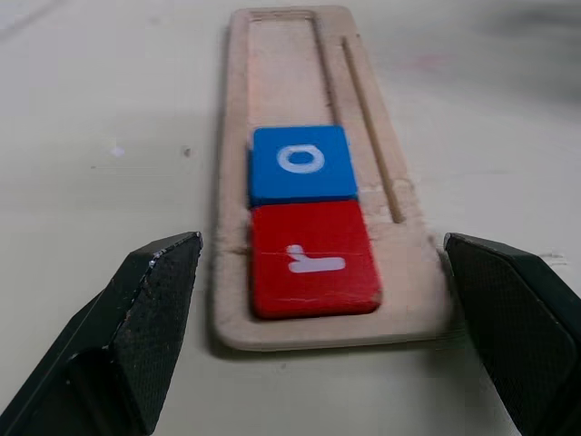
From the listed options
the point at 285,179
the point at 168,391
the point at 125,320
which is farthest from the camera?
the point at 285,179

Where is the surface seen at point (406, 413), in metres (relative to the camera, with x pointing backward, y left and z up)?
(-0.081, -0.027, -0.044)

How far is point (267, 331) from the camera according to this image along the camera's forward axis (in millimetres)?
85

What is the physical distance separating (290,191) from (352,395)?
0.055 meters

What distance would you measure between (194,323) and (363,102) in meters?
0.103

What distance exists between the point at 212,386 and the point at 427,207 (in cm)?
8.0

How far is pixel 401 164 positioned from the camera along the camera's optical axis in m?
0.119

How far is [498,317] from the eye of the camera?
0.076 metres

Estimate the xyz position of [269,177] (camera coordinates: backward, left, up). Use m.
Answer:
(-0.105, 0.006, 0.012)

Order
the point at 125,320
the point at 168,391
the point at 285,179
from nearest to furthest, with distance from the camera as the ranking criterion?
the point at 125,320, the point at 168,391, the point at 285,179

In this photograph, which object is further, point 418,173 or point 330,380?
point 418,173

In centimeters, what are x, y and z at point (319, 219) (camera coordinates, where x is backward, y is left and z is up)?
(-9.7, -0.8, 0.0)

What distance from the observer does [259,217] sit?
0.320ft

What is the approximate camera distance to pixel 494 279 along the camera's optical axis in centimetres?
7.8

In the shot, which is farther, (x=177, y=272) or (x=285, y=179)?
(x=285, y=179)

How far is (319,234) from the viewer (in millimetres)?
94

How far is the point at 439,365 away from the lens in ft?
0.283

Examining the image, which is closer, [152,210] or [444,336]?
[444,336]

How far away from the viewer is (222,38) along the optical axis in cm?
16.8

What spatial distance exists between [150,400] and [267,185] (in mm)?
60

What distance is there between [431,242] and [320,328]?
0.137 feet

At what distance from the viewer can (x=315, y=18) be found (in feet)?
0.588
